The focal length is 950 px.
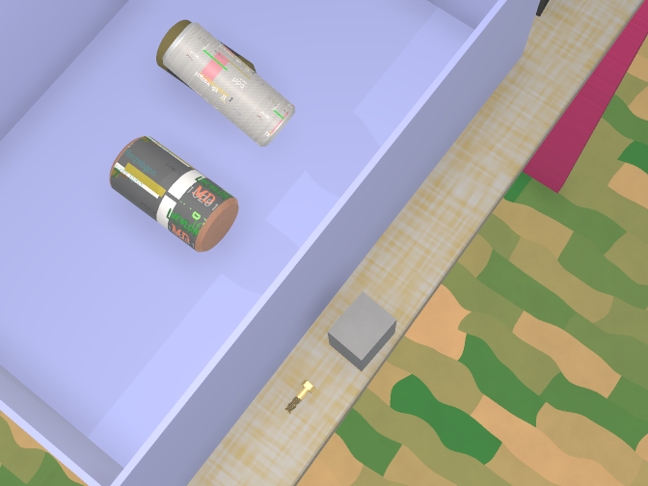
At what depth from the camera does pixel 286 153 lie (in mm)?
1000

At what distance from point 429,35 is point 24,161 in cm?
46.0

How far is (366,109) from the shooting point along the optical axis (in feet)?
3.319

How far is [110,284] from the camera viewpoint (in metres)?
0.963

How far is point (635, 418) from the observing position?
1731 mm

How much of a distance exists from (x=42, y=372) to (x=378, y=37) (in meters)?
0.502

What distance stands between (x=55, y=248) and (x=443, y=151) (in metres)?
0.414

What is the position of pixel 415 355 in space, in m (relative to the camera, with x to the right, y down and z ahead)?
(0.171, 0.211, 1.781)

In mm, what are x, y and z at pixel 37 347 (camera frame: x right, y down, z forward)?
(-289, 106, 946)

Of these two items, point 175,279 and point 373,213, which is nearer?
point 373,213

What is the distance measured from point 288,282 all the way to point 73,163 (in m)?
0.370

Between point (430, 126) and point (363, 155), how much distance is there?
157mm

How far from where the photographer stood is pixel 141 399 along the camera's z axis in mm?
926

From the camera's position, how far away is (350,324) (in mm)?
883

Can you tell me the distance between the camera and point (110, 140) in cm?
101.2

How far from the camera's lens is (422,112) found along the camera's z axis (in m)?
0.787

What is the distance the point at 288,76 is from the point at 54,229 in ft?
0.980

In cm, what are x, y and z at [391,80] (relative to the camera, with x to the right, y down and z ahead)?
(7.3, -17.5, 102.1)

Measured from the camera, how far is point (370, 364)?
3.055 feet
